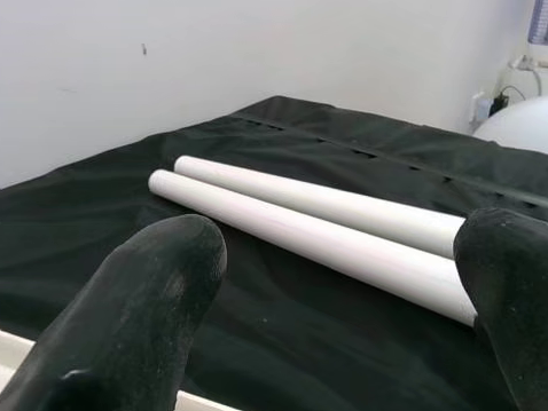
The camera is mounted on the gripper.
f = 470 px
Q1. For this image, determine the depth of the spot at pixel [192, 156]. Use mm. Format: JSON
A1. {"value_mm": 489}

Q2. How far away does the spot at pixel [315, 410] sit from the point where this was shot, in mm? Format: JSON
A2. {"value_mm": 232}

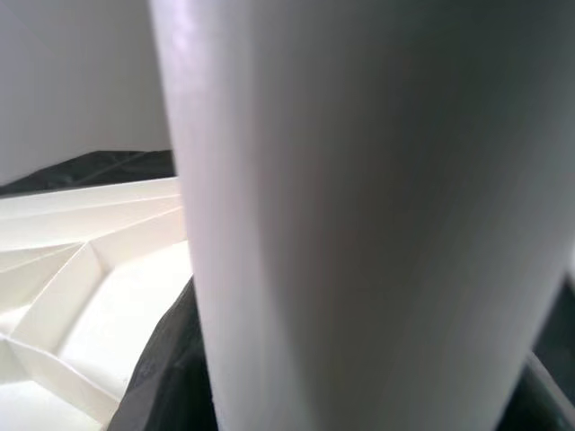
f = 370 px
Q3. For this image, determine the depth of the spot at pixel [357, 206]. Use mm. Format: JSON
A3. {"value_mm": 46}

Q4. How far away does the spot at pixel [558, 173] sit from the point where this was shot, in mm? Format: JSON
A4. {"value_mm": 53}

